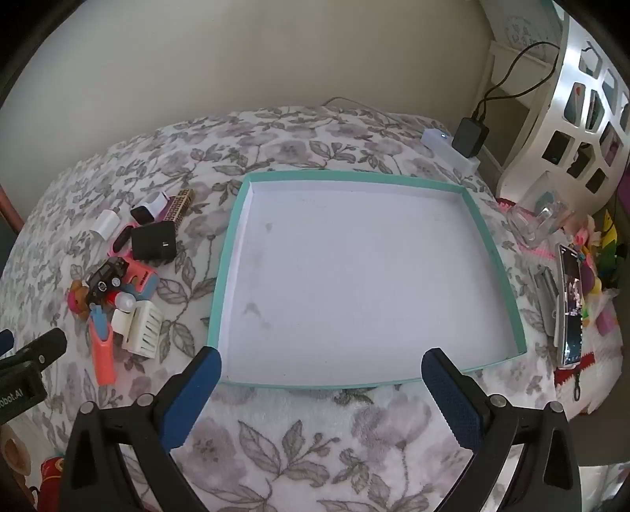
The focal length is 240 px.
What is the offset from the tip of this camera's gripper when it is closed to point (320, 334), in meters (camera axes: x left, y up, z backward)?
(0.000, -0.014, -0.082)

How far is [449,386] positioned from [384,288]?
0.16m

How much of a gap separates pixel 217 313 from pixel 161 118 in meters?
0.61

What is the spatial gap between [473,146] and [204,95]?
59.5 centimetres

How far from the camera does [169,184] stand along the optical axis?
0.31m

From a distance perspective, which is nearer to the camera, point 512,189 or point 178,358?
point 178,358

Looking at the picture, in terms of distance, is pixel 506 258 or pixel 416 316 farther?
pixel 506 258

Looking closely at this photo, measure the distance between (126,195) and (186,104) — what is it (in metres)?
0.31

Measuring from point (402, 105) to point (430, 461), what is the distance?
67.8cm

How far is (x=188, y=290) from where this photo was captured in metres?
0.23

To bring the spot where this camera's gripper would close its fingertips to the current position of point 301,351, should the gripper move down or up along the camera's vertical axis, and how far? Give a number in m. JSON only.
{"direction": "down", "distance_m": 0.028}

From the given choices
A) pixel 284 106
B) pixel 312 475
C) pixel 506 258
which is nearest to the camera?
pixel 312 475

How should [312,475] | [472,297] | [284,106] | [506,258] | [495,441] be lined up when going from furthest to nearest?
[284,106], [506,258], [472,297], [312,475], [495,441]

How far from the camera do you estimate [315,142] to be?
0.36 metres

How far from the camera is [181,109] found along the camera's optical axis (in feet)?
1.42

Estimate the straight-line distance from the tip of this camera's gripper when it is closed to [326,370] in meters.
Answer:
0.08

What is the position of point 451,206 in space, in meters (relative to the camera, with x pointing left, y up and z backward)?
(-0.189, 0.101, -0.299)

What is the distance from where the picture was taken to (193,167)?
33.5 centimetres

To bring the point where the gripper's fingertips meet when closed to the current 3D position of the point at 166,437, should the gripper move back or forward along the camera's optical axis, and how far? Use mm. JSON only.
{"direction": "back", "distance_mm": 78}

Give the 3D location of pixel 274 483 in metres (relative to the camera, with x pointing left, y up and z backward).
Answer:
(0.037, -0.170, -0.144)

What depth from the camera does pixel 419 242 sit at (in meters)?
0.26

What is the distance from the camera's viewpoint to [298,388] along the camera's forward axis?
0.576 ft

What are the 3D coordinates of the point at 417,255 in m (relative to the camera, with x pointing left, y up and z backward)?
(-0.111, 0.024, -0.256)

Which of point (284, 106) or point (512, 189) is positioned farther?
point (284, 106)

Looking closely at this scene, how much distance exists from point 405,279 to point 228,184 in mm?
263

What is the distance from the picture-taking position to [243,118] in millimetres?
422

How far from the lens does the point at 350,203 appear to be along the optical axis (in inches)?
11.42
